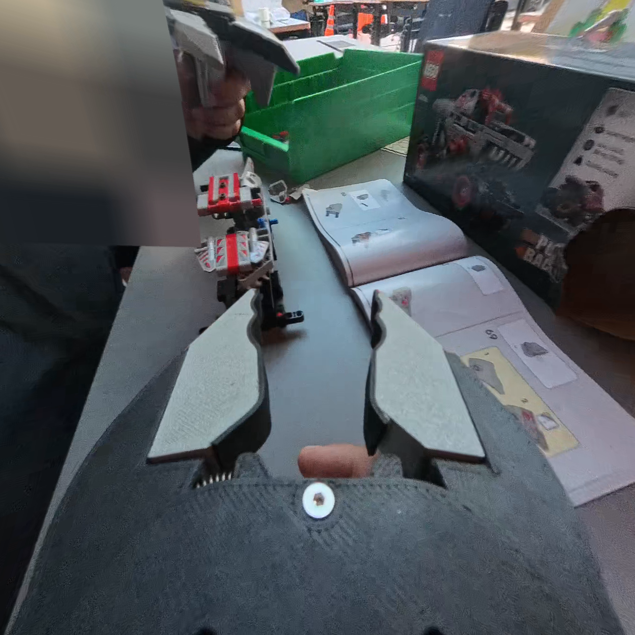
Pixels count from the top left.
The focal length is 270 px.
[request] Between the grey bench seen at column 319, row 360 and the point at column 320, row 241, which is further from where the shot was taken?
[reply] point at column 320, row 241
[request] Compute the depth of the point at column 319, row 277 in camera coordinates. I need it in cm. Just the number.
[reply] 27.0
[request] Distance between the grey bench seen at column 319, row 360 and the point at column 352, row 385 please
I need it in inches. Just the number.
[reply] 1.3
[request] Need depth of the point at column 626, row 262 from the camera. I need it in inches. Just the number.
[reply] 7.1
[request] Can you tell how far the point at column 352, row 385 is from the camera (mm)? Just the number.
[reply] 196
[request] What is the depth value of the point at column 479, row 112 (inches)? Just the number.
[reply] 9.3
